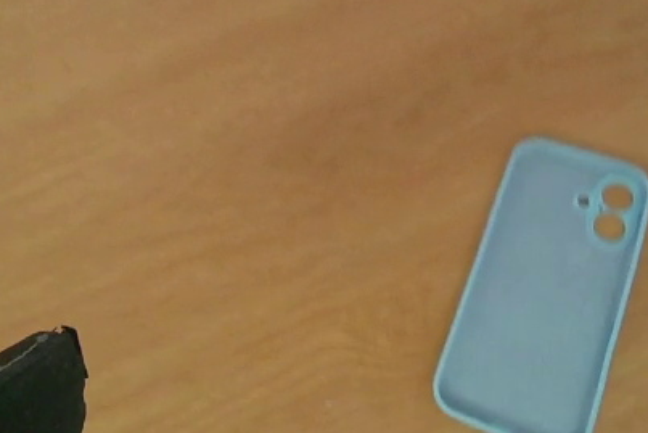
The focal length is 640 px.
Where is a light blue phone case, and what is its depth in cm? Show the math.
Pixel: (536, 327)
Endpoints: (472, 271), (621, 321)
Size in the image = √((621 - 472)² + (321 - 271)²) = 157 px
Real size ≈ 7.7 cm
Distance from the camera = focal length · real size / size in the image = 640 · 7.7 / 157 = 31.4 cm
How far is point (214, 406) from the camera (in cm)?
32.9
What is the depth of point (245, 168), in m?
0.380
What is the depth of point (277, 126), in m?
0.387
